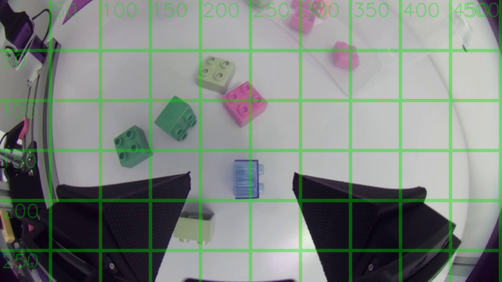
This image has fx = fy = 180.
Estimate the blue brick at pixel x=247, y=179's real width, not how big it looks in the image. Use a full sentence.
The blue brick at pixel x=247, y=179 has a width of 0.021 m.

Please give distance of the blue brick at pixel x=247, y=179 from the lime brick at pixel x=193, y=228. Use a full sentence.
Measured point to point, the blue brick at pixel x=247, y=179 and the lime brick at pixel x=193, y=228 are 0.059 m apart.

